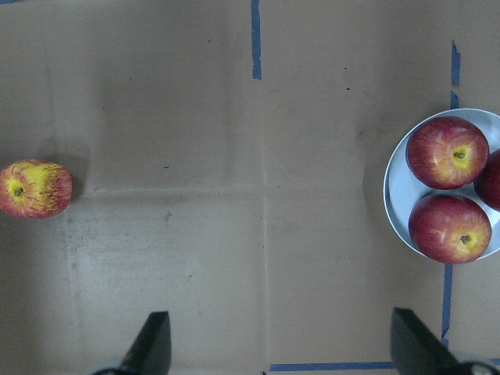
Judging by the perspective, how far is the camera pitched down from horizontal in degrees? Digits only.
83
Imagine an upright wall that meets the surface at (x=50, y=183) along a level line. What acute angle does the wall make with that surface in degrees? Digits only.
20
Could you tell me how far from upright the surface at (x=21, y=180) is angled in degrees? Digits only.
82
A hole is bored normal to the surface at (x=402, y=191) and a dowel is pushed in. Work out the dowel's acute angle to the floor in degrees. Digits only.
83
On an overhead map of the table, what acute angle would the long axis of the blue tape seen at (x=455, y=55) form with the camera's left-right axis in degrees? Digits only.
87
